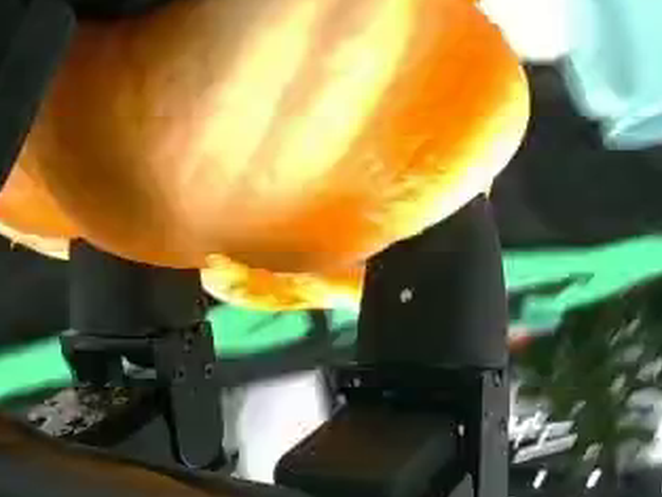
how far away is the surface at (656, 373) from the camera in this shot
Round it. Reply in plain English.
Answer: Depth: 365 centimeters.
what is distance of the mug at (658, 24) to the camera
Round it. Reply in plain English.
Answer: It's 40 centimeters away.
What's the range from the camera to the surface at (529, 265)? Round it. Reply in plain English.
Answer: About 84 centimeters.
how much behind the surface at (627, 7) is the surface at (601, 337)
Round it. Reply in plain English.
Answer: 326 centimeters.
